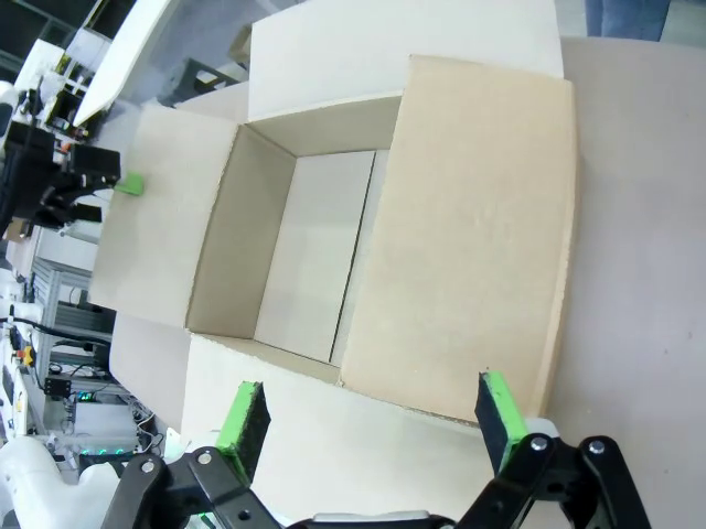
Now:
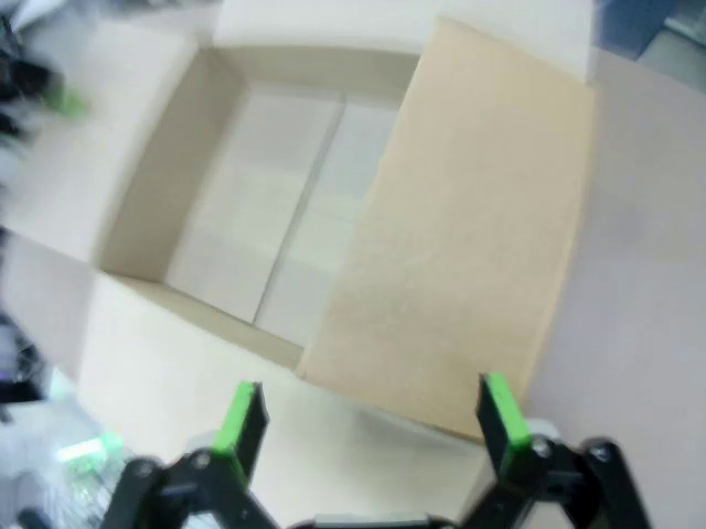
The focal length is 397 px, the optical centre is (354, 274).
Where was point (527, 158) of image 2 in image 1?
[511, 163]
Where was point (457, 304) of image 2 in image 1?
[466, 306]
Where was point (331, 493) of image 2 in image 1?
[390, 497]
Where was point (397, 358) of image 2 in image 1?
[420, 361]
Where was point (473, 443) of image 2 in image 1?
hidden
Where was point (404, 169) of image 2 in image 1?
[402, 200]
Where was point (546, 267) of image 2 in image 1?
[548, 257]
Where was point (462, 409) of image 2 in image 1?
hidden
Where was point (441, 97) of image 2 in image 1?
[424, 132]
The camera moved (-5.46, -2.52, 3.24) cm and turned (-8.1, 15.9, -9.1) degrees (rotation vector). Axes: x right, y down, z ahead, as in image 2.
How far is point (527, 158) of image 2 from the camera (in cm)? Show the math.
In image 1: (511, 163)
Lens distortion: too large to triangulate
Estimated depth: about 21.0 cm
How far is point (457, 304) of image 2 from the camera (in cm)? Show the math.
In image 1: (466, 306)
Lens distortion: small
Without the rotation = (466, 306) rotated by (8.1, -15.9, 9.1) degrees = (351, 258)
Disparity in x = 351 - 457 = -106 px
Pixels from centre = 351 - 354 = -3 px
Depth = (focal length * move right - pixels from centre * move ahead) / disparity = (397 * (-5.46) - (-3) * 3.24) / (-106) = (-2167.62 - (-9.72)) / (-106) = -2157.9 / (-106) = 20.4 cm
